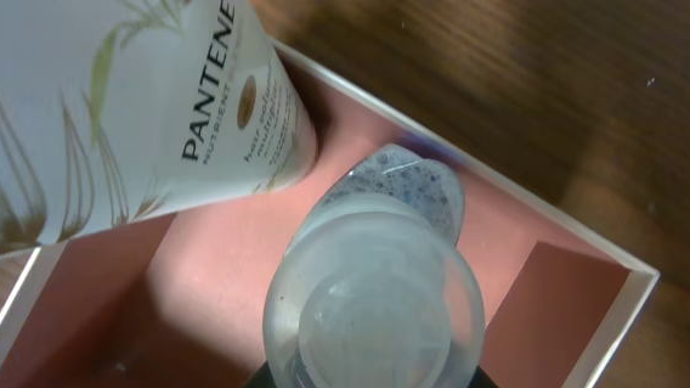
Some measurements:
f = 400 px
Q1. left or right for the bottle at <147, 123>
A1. Left.

